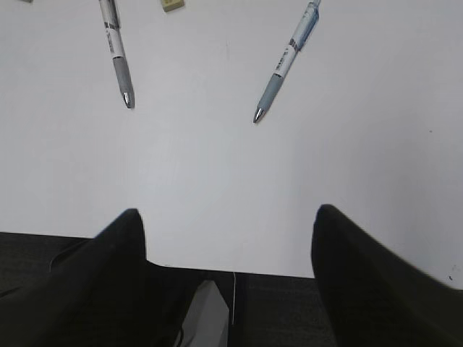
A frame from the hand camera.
<question>In the wrist camera, up or down from the end effector centerline, how far is the pen at (309, 19)? Reply in plain English.</question>
<answer>Move 5.3 cm up.</answer>
<question>Give the depth of the pen at (309, 19) relative to the camera. Reply in plain English.</question>
<answer>36.1 cm.</answer>
<question>how far left-right is the pen at (309, 19) relative to the hand
Reply in plain English.</question>
<answer>Something like 8.7 cm right.</answer>
